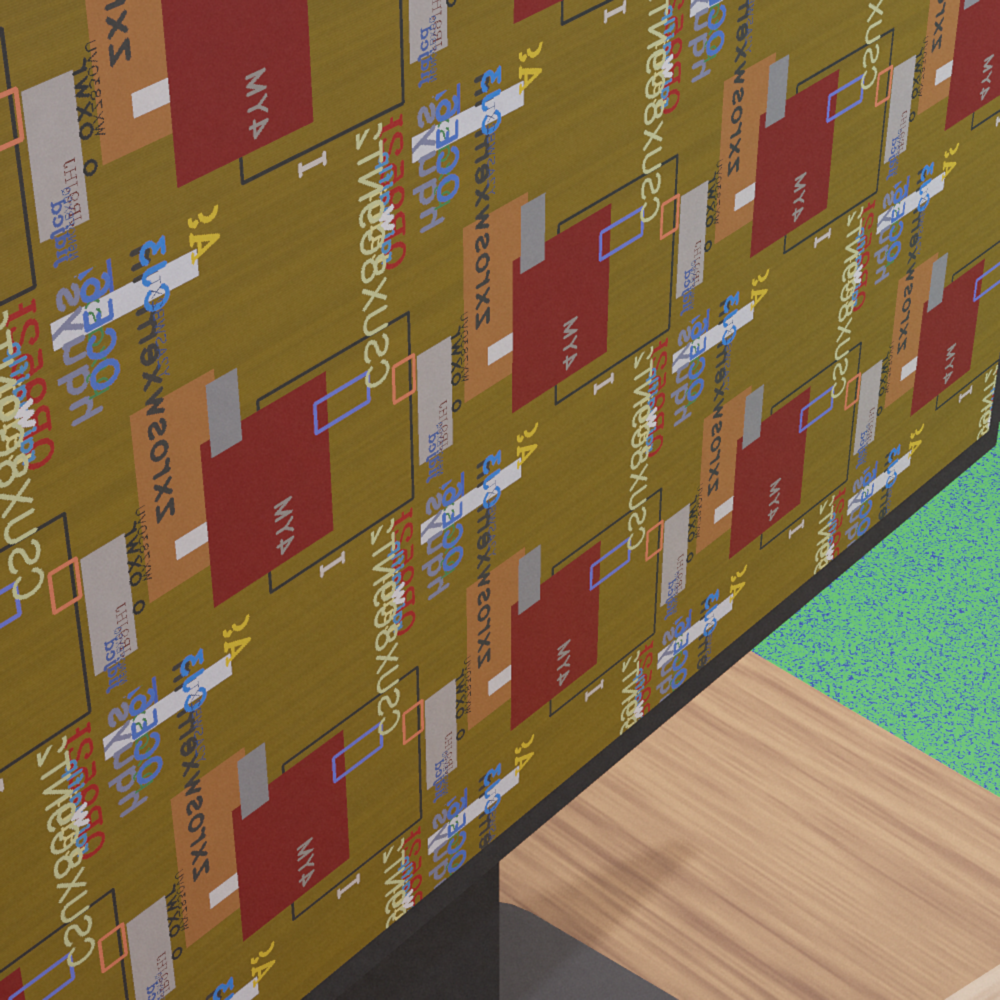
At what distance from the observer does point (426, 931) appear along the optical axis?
0.668 meters

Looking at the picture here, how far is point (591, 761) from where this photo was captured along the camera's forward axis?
687 millimetres

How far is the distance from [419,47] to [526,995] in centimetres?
40.0

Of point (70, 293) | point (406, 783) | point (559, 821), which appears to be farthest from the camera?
point (559, 821)

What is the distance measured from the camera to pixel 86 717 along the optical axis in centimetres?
49.7

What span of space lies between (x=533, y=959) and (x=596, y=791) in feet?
0.333

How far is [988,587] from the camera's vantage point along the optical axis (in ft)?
6.851

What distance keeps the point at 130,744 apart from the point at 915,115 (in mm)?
321

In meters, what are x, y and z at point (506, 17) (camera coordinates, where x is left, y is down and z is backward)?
(-0.001, -0.107, -0.521)

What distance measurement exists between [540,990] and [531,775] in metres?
0.166

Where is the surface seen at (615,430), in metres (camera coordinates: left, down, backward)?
(-0.031, -0.019, -0.626)

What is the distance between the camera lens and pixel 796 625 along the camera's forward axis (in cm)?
204.3

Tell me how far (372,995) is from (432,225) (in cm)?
24.1

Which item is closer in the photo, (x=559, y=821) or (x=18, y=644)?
(x=18, y=644)

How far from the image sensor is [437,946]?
0.676 metres

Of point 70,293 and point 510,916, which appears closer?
point 70,293

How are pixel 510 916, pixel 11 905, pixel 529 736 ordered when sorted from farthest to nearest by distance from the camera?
1. pixel 510 916
2. pixel 529 736
3. pixel 11 905

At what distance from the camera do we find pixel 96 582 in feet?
1.586

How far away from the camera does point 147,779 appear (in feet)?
1.712

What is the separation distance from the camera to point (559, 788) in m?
0.678

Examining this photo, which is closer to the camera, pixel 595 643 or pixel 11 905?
pixel 11 905

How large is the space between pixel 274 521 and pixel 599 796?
399 mm

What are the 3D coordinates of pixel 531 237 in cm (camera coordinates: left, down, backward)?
(-0.8, -6.3, -56.1)
